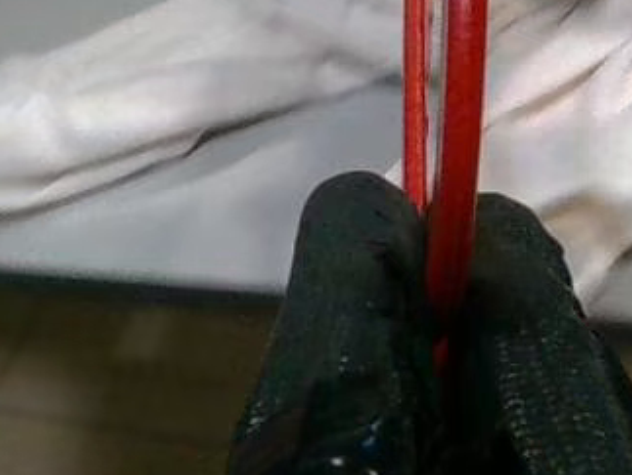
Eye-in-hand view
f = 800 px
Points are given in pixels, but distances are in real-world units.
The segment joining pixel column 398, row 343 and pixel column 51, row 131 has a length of 238 mm.
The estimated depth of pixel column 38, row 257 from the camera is 256 mm.
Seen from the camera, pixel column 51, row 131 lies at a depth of 276 mm.
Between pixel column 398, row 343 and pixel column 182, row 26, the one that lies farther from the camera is pixel column 182, row 26.
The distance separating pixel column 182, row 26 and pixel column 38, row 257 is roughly 101 mm.
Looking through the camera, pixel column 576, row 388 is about 62 mm away.
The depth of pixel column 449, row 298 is 72 mm.
